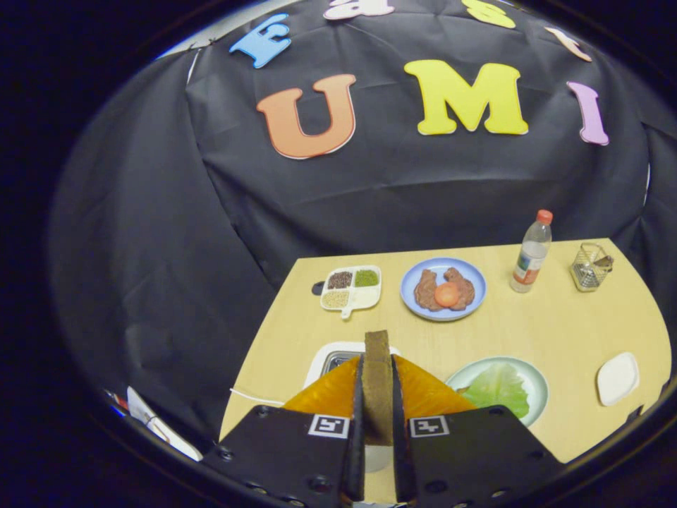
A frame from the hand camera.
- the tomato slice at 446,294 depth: 45.7 centimeters
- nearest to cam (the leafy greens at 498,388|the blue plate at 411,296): the leafy greens
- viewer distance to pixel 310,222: 77.7 centimeters
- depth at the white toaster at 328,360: 26.8 centimeters
